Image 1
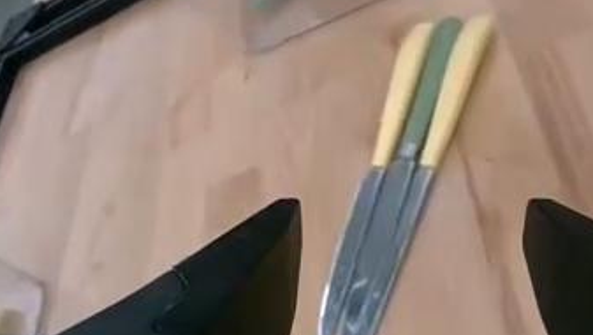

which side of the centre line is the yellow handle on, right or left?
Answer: right
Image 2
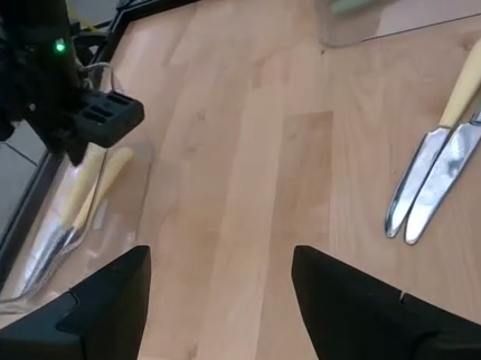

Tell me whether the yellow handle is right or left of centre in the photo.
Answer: left
